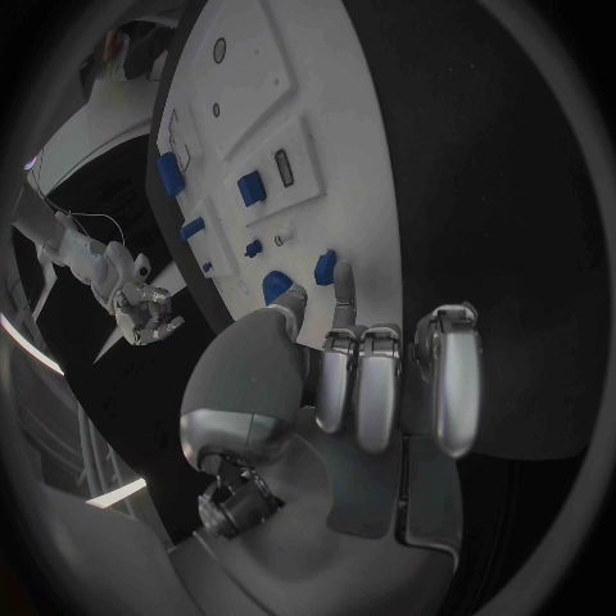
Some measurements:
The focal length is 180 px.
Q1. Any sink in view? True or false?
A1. false

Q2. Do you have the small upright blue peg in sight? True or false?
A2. true

